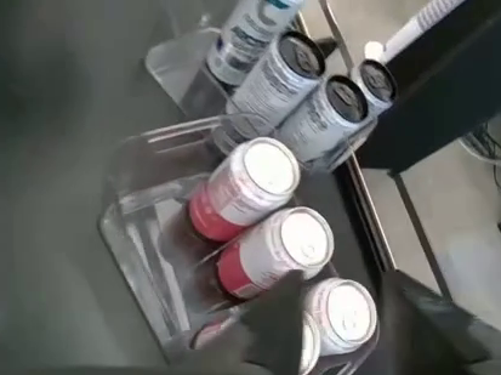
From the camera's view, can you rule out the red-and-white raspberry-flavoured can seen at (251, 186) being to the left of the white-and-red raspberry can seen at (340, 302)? No
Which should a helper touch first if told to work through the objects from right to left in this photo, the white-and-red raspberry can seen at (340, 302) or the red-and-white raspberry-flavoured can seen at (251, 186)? The white-and-red raspberry can
